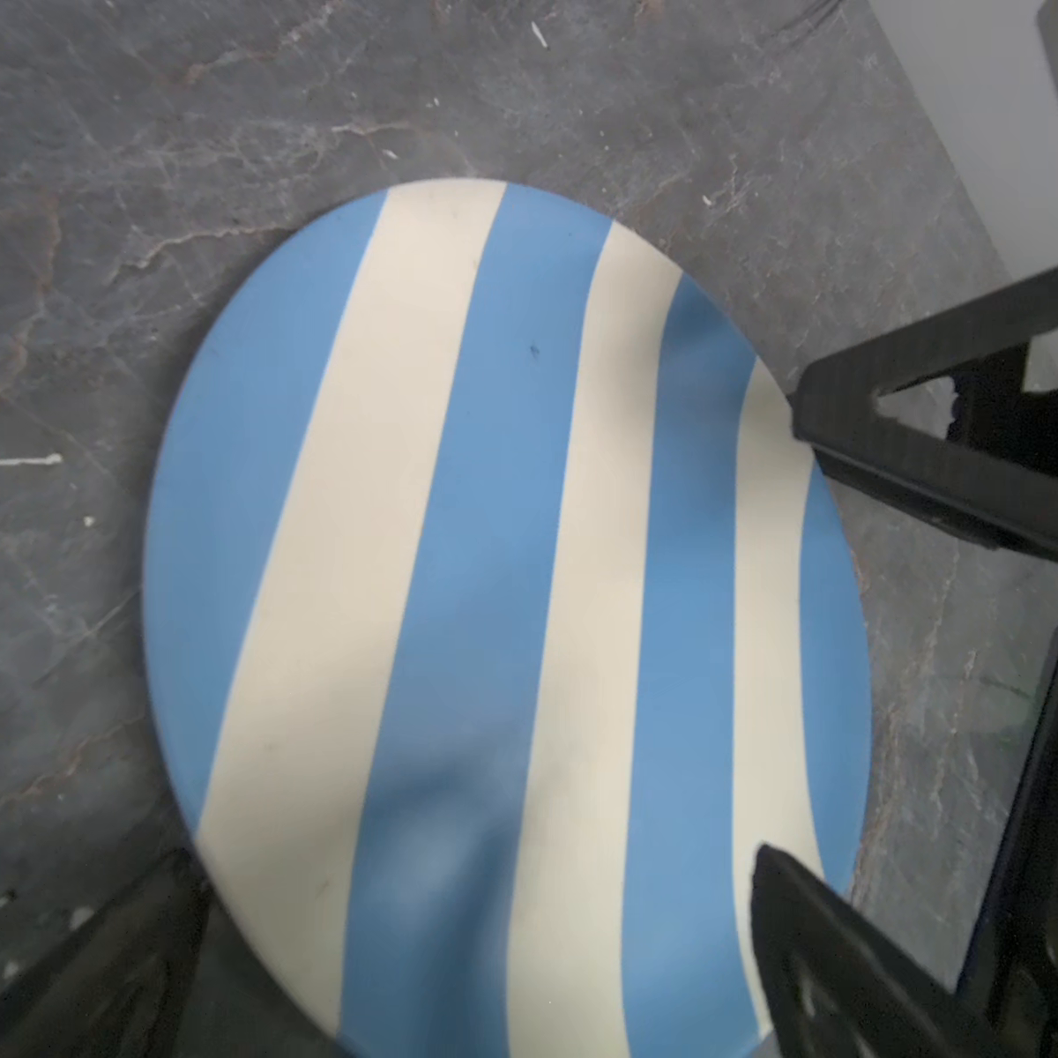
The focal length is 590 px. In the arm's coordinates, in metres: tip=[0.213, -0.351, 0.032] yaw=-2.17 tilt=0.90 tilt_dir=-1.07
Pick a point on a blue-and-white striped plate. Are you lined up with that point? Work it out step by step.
Blue-and-white striped plate: at (504, 629)
Going straight down, the gripper lands at: (425, 860)
Offset right in the picture ≈ 0.019 m
Offset up in the picture ≈ 0.041 m
Picture right, in the arm's axes = (cos(yaw), sin(yaw)) = (cos(-2.17), sin(-2.17)) = (-0.564, -0.826)
Picture up, in the arm's axes = (-sin(yaw), cos(yaw)) = (0.826, -0.564)
Move = offset right × picture right + offset up × picture up = 0.019 × (-0.564, -0.826) + 0.041 × (0.826, -0.564) = (0.023, -0.039) m
New position = tip + move = (0.213, -0.351) + (0.023, -0.039) = (0.236, -0.390) m
Length of the move = √(0.023² + (-0.039)²) = 0.045 m
Lined up (within 0.02 m)? 0.045 ≥ 0.02, so no
